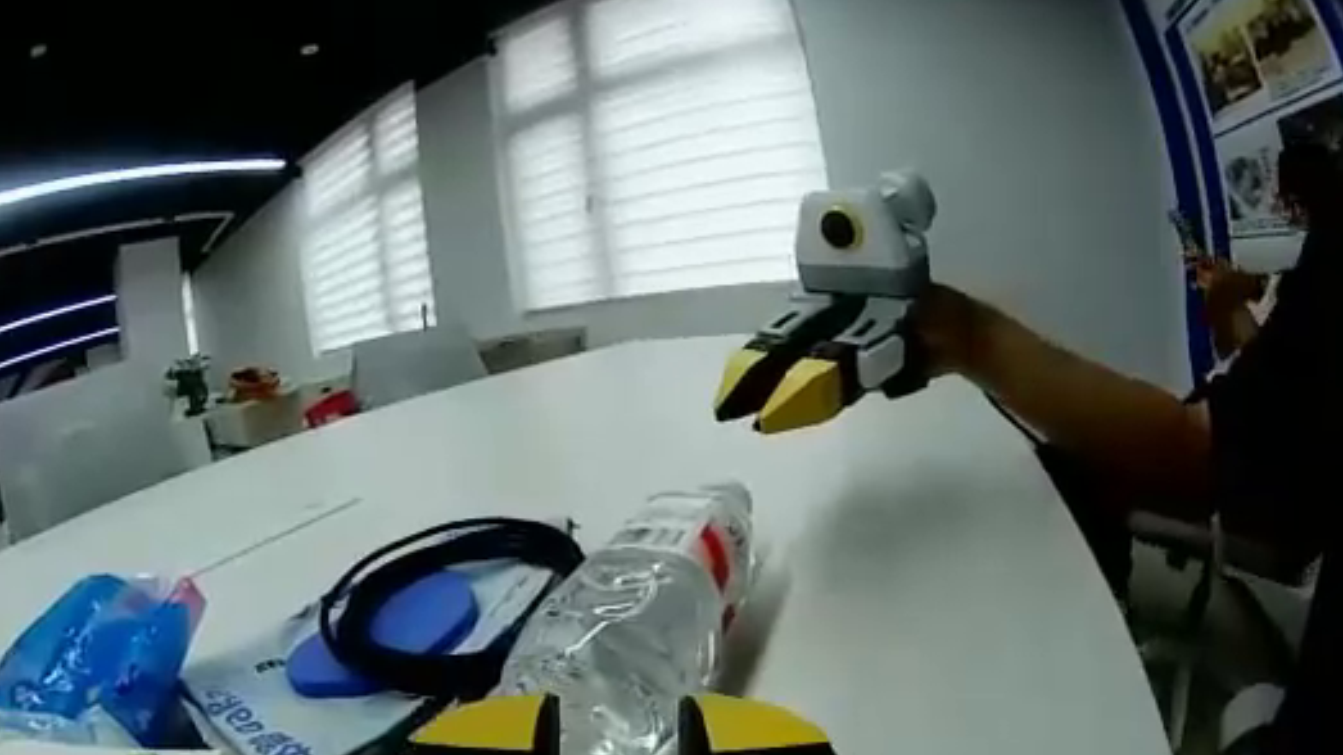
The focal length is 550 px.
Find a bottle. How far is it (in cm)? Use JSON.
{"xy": [622, 640], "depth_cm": 14.9}
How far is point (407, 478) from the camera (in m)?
0.516
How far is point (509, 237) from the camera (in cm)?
270.0
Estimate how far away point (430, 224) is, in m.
2.917
